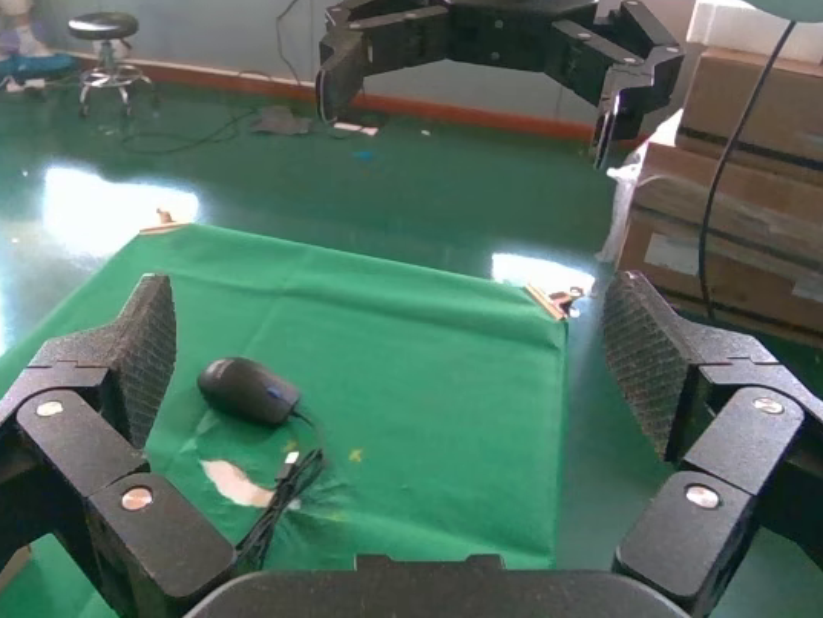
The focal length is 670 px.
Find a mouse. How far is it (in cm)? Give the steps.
Location: (247, 390)
Endpoints: (201, 371), (296, 409)
Size in the image = sqrt((296 - 201)**2 + (409 - 371)**2) = 102 px
Physical size ~ 10.6 cm
Depth = focal length * physical size / size in the image = 670 * 10.6 / 102 = 69.6 cm
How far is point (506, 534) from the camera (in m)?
0.58
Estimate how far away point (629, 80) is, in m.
0.25
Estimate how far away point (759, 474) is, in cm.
8.9
